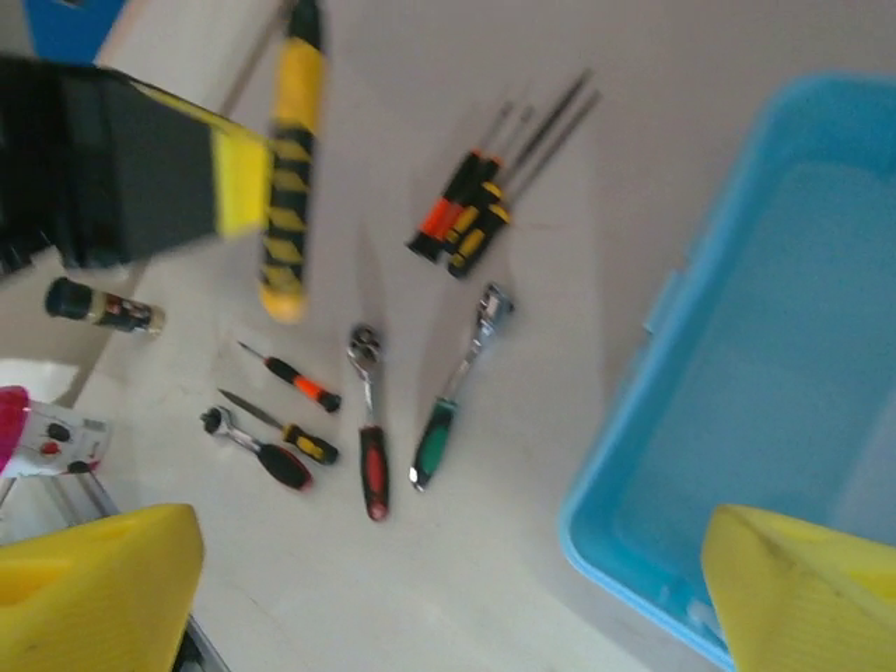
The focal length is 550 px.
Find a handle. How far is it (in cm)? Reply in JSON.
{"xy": [430, 448], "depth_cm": 37.7}
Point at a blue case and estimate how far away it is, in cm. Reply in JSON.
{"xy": [758, 402], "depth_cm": 29.8}
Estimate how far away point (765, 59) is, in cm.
35.2
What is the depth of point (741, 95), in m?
0.352
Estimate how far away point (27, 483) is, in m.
0.658
